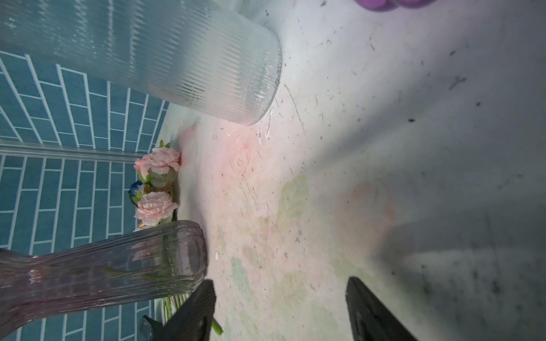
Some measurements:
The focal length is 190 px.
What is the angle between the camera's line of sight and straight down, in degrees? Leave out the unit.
51
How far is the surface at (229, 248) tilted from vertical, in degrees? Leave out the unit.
90
